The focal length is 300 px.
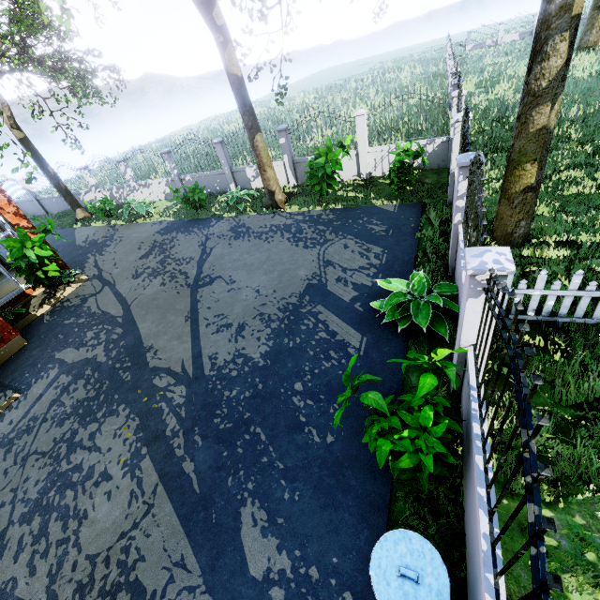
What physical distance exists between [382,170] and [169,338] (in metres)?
10.4

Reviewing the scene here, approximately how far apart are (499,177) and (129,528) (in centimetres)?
1225

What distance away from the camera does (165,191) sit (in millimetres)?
16875

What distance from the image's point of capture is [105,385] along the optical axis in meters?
6.74

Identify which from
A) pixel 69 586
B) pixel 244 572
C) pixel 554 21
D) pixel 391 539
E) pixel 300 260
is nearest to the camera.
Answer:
pixel 391 539

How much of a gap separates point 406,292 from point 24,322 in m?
11.6

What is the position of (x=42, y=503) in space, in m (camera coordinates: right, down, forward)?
(-4.23, 3.35, 4.93)

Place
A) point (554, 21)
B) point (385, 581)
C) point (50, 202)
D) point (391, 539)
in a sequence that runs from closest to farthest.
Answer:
point (385, 581) < point (391, 539) < point (554, 21) < point (50, 202)

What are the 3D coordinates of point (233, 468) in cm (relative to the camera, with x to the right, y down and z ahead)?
(-103, 262, 468)

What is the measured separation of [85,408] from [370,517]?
6015 mm

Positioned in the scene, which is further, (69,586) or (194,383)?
(194,383)

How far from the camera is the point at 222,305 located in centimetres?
811

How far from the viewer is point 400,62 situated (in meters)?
45.4

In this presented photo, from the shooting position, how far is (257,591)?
11.5 feet

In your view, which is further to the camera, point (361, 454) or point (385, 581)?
point (361, 454)

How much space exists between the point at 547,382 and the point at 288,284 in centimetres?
571

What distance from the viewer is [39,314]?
10031 millimetres

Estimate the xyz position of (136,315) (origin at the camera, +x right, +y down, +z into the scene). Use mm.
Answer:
(-4737, 448, 8688)

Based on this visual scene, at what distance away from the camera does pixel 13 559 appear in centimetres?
438

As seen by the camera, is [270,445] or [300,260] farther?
[300,260]

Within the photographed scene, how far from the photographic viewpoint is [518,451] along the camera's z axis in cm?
404

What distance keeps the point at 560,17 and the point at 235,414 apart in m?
8.28

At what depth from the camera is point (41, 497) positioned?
16.5 feet
